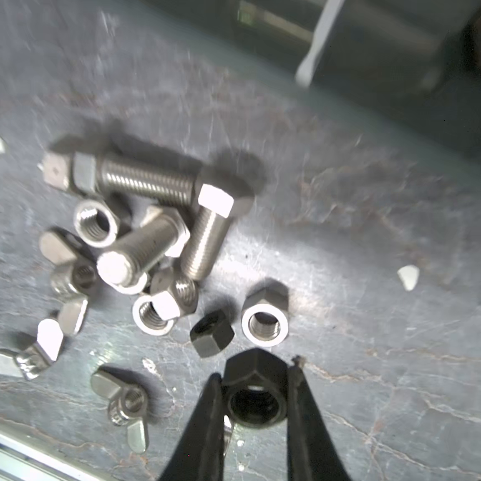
From what you can see, is the black nut at column 211, row 333 too wide to fit between fingers opened to 10 mm? (Y/N)

Y

Measured from the camera's view, what's the offset of the black nut at column 211, row 333 from the silver nut at column 264, row 315 in left/right, up/down and forward/back? I need it in mm. A rough figure will do.

left by 26 mm, down by 4 mm and back by 14 mm

